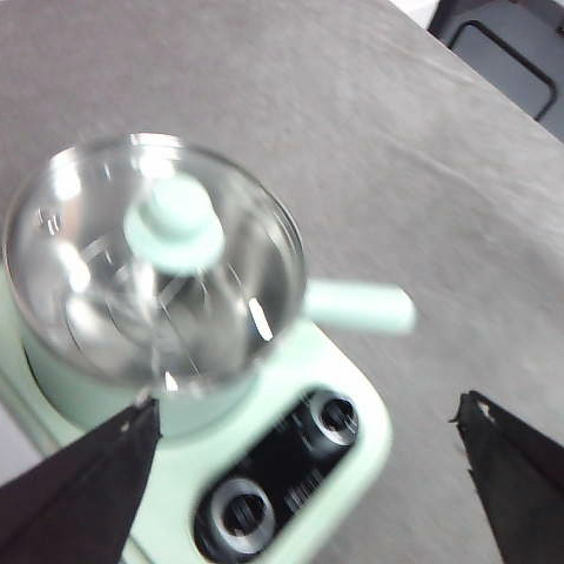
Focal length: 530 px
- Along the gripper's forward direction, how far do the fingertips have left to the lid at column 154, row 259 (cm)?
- 14.8 centimetres ahead.
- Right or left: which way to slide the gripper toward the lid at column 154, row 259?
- left
